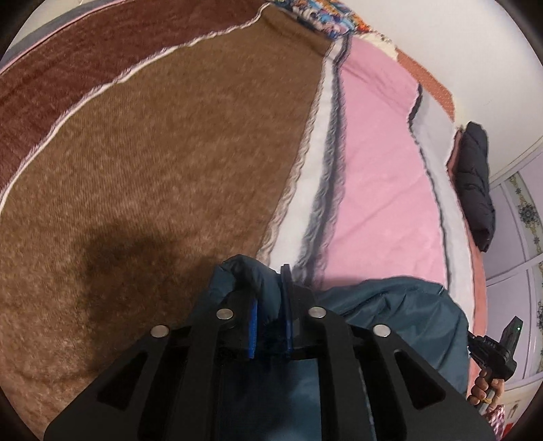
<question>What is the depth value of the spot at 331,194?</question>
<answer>23.5 cm</answer>
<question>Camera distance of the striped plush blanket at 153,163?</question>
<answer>15.9 cm</answer>
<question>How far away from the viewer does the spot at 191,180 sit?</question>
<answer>17.0 cm</answer>
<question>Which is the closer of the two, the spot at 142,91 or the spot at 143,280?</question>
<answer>The spot at 143,280</answer>
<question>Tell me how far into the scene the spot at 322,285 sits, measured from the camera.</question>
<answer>18.6 cm</answer>
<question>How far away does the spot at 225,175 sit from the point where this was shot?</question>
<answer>18.6 cm</answer>
